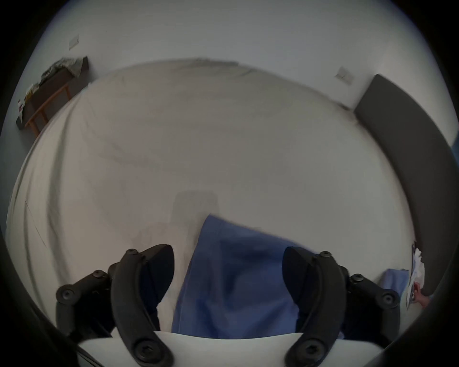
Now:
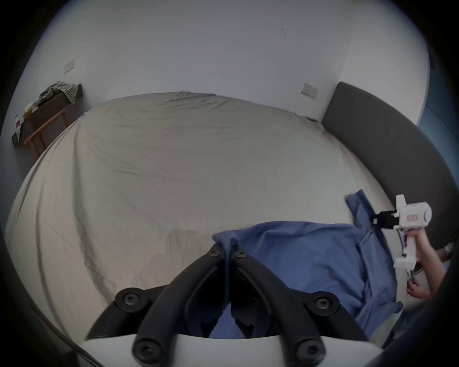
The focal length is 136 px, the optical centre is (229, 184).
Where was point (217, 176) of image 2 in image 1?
[238, 173]
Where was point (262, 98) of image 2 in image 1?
[292, 73]
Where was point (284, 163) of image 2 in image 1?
[328, 159]
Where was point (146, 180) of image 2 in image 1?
[126, 174]
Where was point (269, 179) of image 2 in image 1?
[312, 183]
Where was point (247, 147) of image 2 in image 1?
[281, 129]
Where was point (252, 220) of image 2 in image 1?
hidden
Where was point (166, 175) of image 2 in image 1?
[156, 167]
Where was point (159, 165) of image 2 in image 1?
[149, 148]
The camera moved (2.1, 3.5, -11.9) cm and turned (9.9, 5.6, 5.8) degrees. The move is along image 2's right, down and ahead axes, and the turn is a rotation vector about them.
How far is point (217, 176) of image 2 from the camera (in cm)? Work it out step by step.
In image 1: (238, 173)
Lens distortion: small
With the camera's turn undone = (238, 173) rotated by (-9.9, -5.6, -5.8) degrees = (225, 196)
Shift in y = 196 − 176 = 20 px
Pixels from centre = 196 − 184 = 12 px
Depth = (focal length × move down − pixels from centre × move ahead) ÷ shift = (136 × 3.5 − 12 × (-11.9)) ÷ 20 = (476 − (-142.8)) ÷ 20 = 618.8 ÷ 20 = 30.9 cm
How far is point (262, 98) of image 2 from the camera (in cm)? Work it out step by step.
In image 1: (292, 73)
Lens distortion: too large to triangulate
Depth ≈ 92.0 cm
